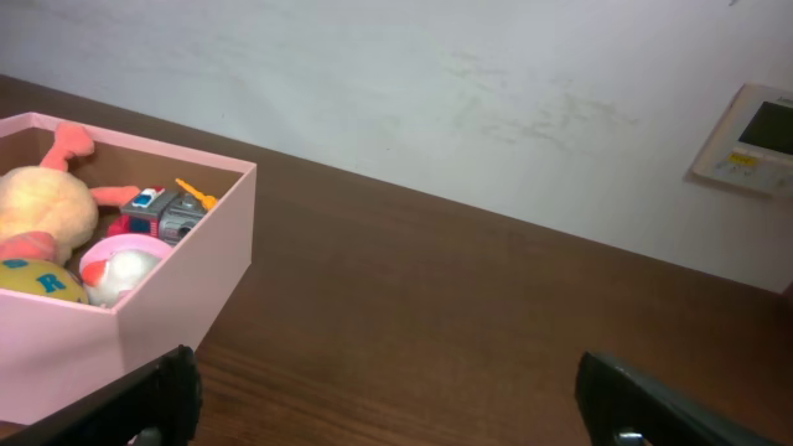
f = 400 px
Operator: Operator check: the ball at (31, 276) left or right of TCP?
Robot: left
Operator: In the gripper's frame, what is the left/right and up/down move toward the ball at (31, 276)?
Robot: left by 19.7 cm, down by 4.6 cm
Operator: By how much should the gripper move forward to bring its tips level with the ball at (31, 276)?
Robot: about 11.1 cm
